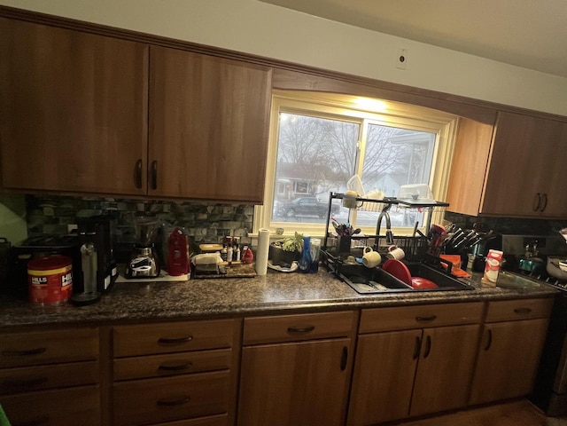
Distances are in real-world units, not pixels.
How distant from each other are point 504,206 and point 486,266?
20.0 inches

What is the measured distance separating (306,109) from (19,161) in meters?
1.61

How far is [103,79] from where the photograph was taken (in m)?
1.30

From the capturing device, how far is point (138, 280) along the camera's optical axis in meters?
1.50

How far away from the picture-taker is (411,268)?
2176 millimetres

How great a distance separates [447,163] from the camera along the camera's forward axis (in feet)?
7.89

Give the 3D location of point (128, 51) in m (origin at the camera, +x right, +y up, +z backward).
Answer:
(-0.71, 0.74, -1.32)

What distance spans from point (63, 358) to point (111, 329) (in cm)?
20

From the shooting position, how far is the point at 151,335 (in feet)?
4.12

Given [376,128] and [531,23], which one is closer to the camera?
[531,23]

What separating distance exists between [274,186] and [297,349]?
1.07 metres

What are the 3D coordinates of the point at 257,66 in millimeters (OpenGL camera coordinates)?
(-137, 766, -1497)

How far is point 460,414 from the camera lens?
1917mm

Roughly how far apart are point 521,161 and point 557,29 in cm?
86

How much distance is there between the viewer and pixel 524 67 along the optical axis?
2.10 meters

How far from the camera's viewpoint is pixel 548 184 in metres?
2.18

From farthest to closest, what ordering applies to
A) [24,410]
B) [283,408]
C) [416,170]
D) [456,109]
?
[416,170] > [456,109] > [283,408] > [24,410]

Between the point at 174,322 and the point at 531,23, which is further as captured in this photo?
the point at 531,23

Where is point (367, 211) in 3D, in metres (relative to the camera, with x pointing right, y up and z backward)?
(0.68, 0.01, -2.32)

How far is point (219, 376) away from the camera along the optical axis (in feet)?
4.50

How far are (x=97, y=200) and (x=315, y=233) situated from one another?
1.45m

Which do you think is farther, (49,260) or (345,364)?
(345,364)

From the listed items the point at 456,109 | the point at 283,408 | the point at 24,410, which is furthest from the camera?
the point at 456,109
